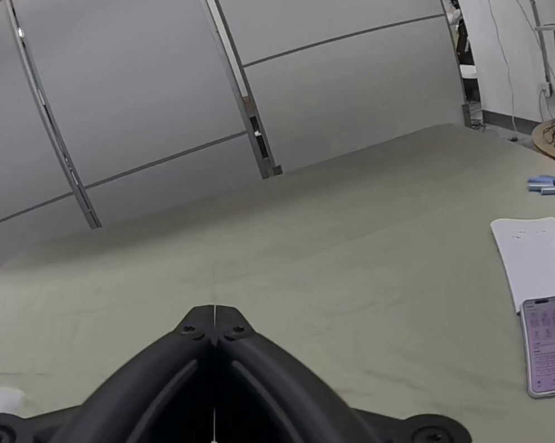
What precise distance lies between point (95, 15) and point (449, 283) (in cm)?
170.4

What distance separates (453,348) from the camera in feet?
1.251

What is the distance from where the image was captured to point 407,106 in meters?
1.528

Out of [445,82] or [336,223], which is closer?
[336,223]

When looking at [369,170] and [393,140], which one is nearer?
[369,170]

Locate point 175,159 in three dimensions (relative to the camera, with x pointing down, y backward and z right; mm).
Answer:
(-302, -1489, -499)

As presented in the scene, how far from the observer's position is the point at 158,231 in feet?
3.244

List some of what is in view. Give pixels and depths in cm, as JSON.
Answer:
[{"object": "pale green cloth", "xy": [316, 273], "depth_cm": 60.8}]

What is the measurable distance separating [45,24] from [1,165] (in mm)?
870

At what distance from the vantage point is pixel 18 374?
1.535 feet

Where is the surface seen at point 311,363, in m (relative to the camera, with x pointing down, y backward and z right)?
(0.204, -0.435, 0.054)

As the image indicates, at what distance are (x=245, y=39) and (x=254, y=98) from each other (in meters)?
0.284

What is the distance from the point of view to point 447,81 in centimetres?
150.6

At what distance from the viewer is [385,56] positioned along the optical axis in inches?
55.39

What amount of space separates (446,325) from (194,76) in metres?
1.383

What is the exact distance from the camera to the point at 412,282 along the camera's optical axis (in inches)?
20.27

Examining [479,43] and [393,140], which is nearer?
[393,140]

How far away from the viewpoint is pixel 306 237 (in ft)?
2.394
